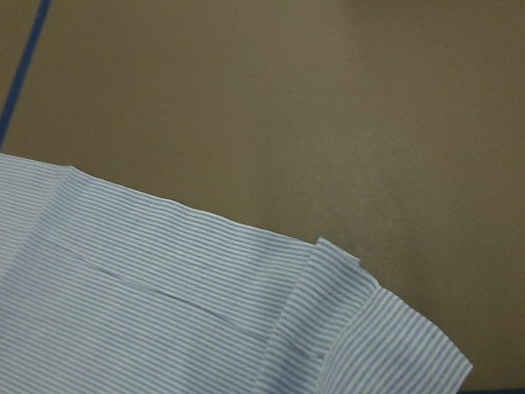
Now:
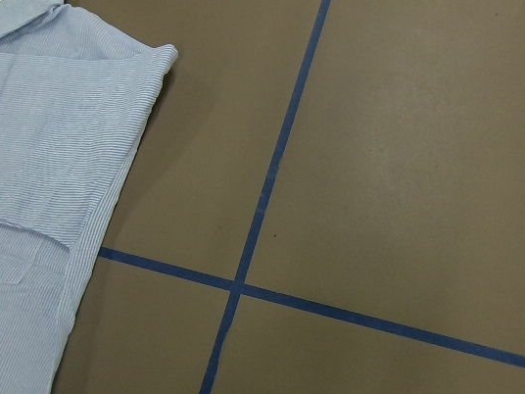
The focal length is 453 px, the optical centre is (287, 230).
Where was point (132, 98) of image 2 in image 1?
out of view
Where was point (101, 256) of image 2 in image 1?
out of view
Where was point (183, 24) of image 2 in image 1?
out of view
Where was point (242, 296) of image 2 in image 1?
out of view
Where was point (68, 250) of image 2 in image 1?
out of view
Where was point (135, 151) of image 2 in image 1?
out of view
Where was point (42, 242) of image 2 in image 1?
out of view
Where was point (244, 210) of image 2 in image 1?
out of view
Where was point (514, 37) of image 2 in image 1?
out of view
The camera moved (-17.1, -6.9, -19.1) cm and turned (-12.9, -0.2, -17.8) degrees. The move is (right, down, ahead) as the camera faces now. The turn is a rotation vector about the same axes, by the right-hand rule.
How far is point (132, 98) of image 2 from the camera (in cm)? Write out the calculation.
In image 1: out of view, so can't triangulate
Depth: about 47.4 cm
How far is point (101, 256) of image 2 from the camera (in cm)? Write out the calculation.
In image 1: out of view, so can't triangulate
Depth: about 44.1 cm
